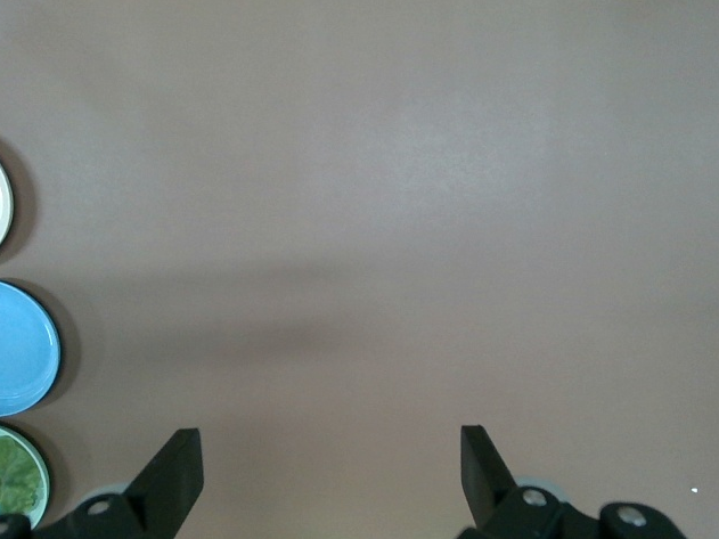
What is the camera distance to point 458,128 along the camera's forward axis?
58.3 cm

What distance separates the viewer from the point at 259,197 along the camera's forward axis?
60.1 centimetres

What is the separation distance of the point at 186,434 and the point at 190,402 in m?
0.553

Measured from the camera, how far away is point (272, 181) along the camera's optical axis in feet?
1.961

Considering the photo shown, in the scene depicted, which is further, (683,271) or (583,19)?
(683,271)

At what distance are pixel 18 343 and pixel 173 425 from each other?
0.248 meters

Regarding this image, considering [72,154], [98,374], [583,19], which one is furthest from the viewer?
[98,374]

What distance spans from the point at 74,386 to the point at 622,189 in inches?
32.38

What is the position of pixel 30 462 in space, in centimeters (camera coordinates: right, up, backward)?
(-47.9, -28.0, -63.7)

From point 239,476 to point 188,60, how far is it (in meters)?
0.591

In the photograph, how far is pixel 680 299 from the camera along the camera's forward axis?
23.82 inches

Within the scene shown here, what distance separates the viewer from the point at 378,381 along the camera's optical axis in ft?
2.069

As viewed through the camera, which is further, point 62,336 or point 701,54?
point 62,336

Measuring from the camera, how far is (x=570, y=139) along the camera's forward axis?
0.581 metres

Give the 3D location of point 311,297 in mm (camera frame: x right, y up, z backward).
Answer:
(-67, -40, -617)

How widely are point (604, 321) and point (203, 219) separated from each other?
576 millimetres

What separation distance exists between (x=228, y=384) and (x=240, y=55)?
45.3cm

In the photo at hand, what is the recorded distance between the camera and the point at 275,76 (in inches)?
22.82

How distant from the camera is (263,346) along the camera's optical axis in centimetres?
62.8

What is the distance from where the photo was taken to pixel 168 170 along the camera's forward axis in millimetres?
598

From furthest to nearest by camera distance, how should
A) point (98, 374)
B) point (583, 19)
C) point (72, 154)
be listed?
point (98, 374), point (72, 154), point (583, 19)

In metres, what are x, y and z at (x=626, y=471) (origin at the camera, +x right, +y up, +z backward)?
(0.392, -0.297, -0.639)
